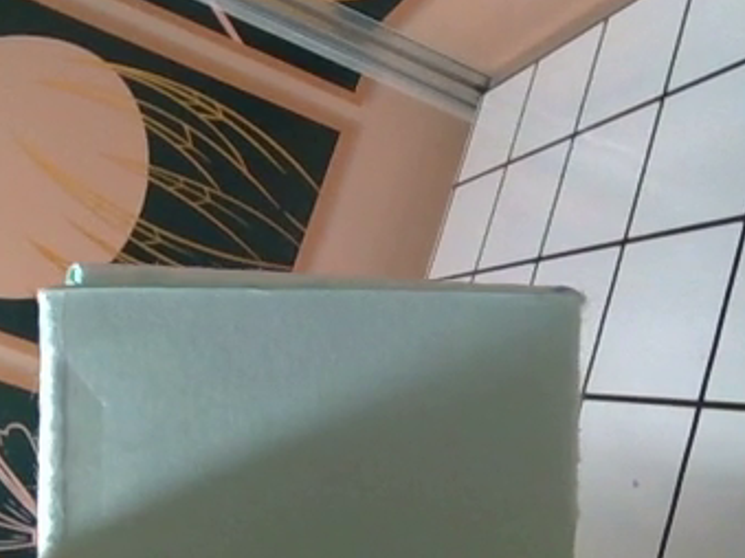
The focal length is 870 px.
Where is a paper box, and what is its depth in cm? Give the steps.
Location: (308, 482)
Endpoints: (42, 545), (569, 551)
Span in pixels = √((569 - 42)² + (551 - 545)²) = 527 px
Actual span ≈ 4.0 cm
Distance = focal length × actual span / span in pixels = 870 × 4.0 / 527 = 6.6 cm
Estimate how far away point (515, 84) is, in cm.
79.1
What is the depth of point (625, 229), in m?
0.541
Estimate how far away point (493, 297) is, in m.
0.066
